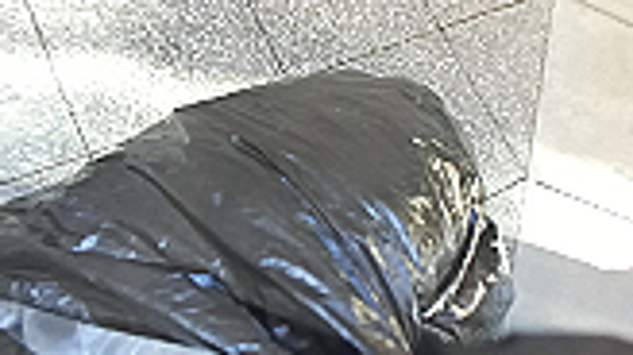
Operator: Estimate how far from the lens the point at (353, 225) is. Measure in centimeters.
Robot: about 13.1 centimeters
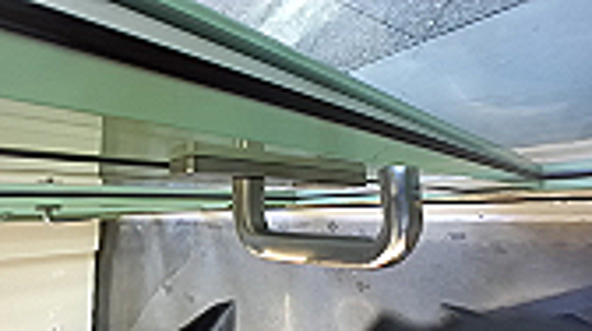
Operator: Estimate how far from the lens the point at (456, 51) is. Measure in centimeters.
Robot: about 114.9 centimeters
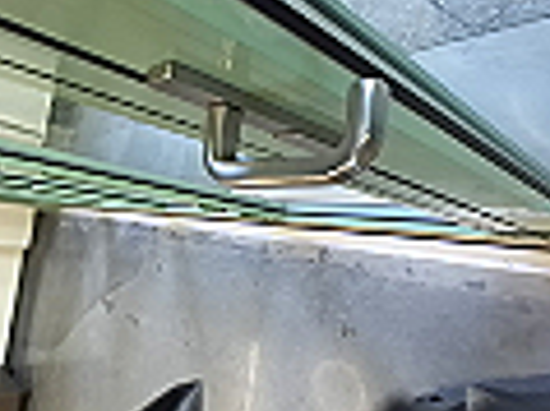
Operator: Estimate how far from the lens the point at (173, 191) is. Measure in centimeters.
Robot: about 126.5 centimeters
